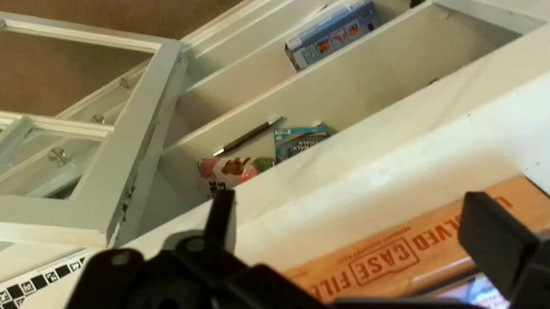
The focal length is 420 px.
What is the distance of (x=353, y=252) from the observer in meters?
0.34

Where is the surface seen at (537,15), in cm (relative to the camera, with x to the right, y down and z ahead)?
(24.5, -13.0, 39.7)

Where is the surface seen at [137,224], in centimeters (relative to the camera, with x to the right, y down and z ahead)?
(-18.1, 9.3, 54.8)

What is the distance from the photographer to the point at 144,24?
1.28m

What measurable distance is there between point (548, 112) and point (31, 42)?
4.522 ft

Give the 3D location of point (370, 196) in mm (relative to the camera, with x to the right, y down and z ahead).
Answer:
(74, 33, 325)

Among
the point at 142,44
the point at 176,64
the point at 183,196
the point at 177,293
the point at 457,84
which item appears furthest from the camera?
the point at 142,44

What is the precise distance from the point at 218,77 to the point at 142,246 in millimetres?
623

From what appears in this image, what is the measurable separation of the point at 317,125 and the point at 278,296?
2.076 ft

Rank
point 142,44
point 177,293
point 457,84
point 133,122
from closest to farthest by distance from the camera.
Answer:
point 177,293, point 457,84, point 133,122, point 142,44

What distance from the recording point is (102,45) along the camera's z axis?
3.849ft

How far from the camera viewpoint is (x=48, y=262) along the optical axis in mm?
601

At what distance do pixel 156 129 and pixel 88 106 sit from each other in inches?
24.12

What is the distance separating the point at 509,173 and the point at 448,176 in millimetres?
50

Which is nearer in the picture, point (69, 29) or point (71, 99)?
point (69, 29)

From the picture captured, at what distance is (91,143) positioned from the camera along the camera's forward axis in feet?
2.29

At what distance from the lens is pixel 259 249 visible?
1.109 ft

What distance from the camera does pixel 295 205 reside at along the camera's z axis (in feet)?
1.06

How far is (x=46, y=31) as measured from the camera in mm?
1141

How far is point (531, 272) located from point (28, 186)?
67.6cm

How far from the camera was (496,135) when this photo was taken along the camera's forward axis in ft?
1.02

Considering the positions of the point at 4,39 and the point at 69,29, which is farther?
the point at 4,39

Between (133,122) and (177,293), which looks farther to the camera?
(133,122)
